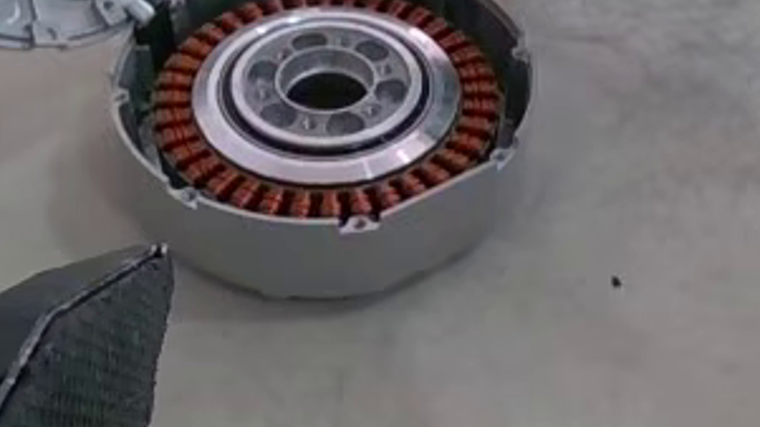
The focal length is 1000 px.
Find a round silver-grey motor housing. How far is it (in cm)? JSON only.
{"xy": [319, 114], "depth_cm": 21.5}
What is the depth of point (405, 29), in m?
0.237
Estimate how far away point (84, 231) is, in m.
0.219
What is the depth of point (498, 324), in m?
0.208
